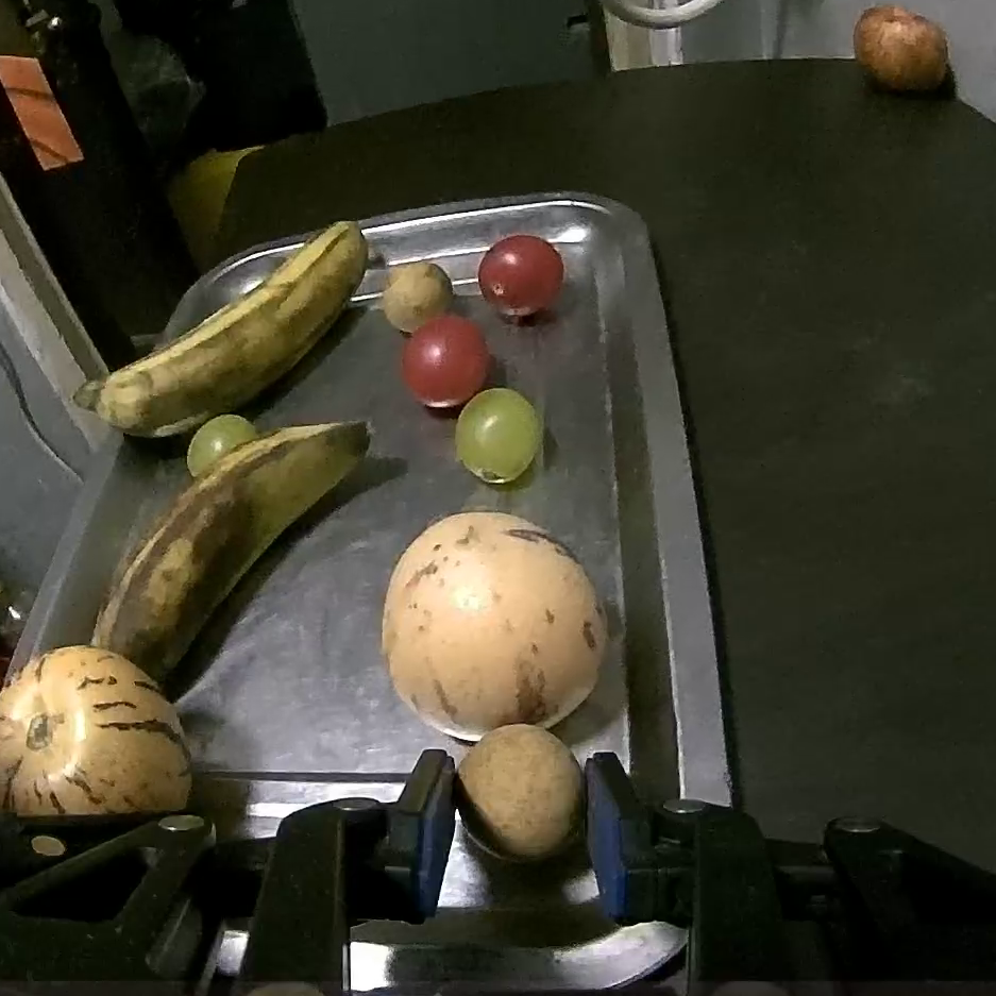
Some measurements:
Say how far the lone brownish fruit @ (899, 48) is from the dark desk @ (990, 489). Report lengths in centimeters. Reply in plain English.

In the real scene, the lone brownish fruit @ (899, 48) and the dark desk @ (990, 489) are separated by 35.7 cm, point to point.

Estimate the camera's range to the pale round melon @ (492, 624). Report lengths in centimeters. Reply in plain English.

In camera coordinates, the pale round melon @ (492, 624) has a depth of 16.3 cm.

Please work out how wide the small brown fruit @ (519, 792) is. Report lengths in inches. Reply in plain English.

The width of the small brown fruit @ (519, 792) is 0.8 in.

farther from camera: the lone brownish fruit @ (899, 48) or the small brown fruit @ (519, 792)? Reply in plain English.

Between the lone brownish fruit @ (899, 48) and the small brown fruit @ (519, 792), the more distant from the lens is the lone brownish fruit.

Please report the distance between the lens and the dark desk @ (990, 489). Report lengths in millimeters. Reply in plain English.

From where the picture was taken, the dark desk @ (990, 489) is about 219 mm away.

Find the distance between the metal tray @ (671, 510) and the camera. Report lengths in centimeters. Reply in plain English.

The z-distance from the camera to the metal tray @ (671, 510) is 21.1 cm.

